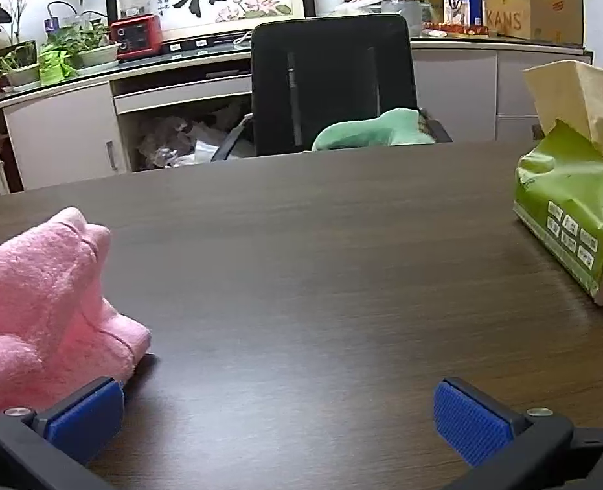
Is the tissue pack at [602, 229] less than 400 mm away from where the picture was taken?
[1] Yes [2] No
[1]
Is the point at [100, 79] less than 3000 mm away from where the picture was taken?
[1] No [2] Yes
[2]
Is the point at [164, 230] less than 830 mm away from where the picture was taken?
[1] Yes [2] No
[1]
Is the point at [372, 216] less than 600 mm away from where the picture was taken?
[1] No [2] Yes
[2]
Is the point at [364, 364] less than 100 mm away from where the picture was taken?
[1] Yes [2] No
[2]
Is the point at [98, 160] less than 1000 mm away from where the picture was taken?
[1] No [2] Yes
[1]
